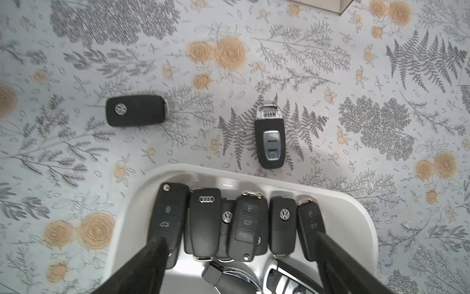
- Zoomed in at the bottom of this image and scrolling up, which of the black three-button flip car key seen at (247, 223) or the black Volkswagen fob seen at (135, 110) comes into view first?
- The black three-button flip car key
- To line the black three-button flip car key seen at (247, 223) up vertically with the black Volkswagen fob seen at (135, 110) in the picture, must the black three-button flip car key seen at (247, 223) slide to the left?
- Yes
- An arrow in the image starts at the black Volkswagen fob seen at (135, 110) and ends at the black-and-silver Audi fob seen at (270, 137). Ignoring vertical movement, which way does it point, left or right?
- Right
